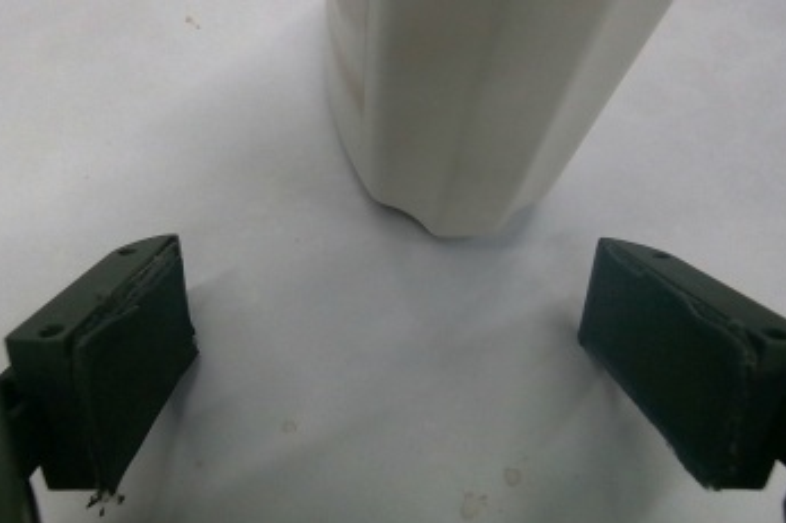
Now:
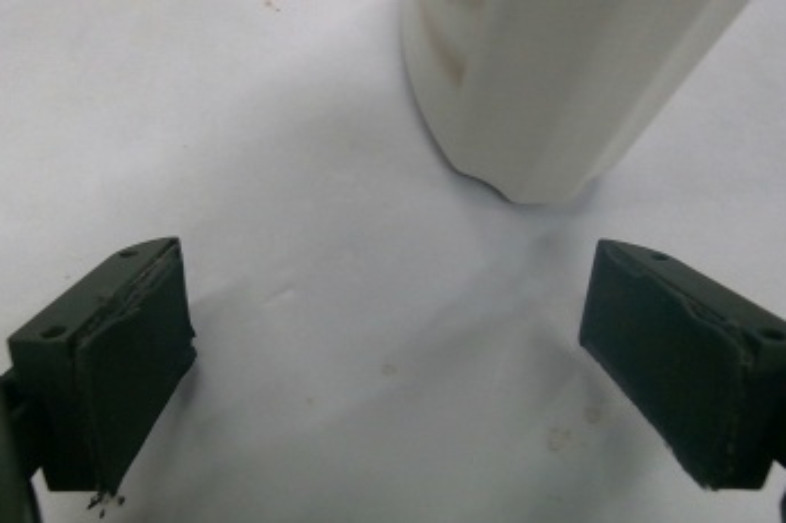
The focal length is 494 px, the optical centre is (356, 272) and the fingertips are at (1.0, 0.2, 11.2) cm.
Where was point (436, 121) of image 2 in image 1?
[351, 147]
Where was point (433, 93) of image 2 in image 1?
[345, 118]
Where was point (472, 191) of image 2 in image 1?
[393, 223]
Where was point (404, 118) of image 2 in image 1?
[324, 145]
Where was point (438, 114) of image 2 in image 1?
[352, 140]
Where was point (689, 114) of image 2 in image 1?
[634, 132]
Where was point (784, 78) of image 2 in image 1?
[738, 92]
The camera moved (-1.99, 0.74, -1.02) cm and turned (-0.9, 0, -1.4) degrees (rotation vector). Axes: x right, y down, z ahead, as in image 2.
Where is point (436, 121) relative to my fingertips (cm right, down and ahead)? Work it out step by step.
Same point in image 1: (351, 147)
Lens distortion: small
Corrected for the turn = (351, 147) rotated by (0.9, 0, 1.4) degrees = (354, 139)
Parallax in x = 354 - 436 = -82 px
Pixels from centre = 354 - 356 = -2 px
Depth = (focal length * move right - pixels from centre * move ahead) / parallax = (494 * (-1.99) - (-2) * (-1.02)) / (-82) = (-983.06 - 2.04) / (-82) = -985.1 / (-82) = 12.0 cm
Right of the camera = (x - centre x) * depth / focal length = (436 - 356) * 12.0 / 494 = 1.9 cm
Down from the camera = (y - centre y) * depth / focal length = (121 - 272) * 12.0 / 494 = -3.7 cm
Offset = (right, down, depth) - fingertips = (1.9, -3.7, 12.0) - (1.0, 0.2, 11.2) = (0.9, -3.9, 0.8) cm
Is that point where the fingertips would close? no
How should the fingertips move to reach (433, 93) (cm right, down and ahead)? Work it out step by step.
Same point in image 1: (345, 118)
Lens distortion: small
Corrected for the turn = (345, 118) rotated by (0.9, 0, 1.4) degrees = (349, 109)
Parallax in x = 349 - 433 = -84 px
Pixels from centre = 349 - 356 = -7 px
Depth = (focal length * move right - pixels from centre * move ahead) / parallax = (494 * (-1.99) - (-7) * (-1.02)) / (-84) = (-983.06 - 7.14) / (-84) = -990.2 / (-84) = 11.8 cm
Right of the camera = (x - centre x) * depth / focal length = (433 - 356) * 11.8 / 494 = 1.8 cm
Down from the camera = (y - centre y) * depth / focal length = (93 - 272) * 11.8 / 494 = -4.3 cm
Offset = (right, down, depth) - fingertips = (1.8, -4.3, 11.8) - (1.0, 0.2, 11.2) = (0.8, -4.5, 0.6) cm
Is that point where the fingertips would close? no
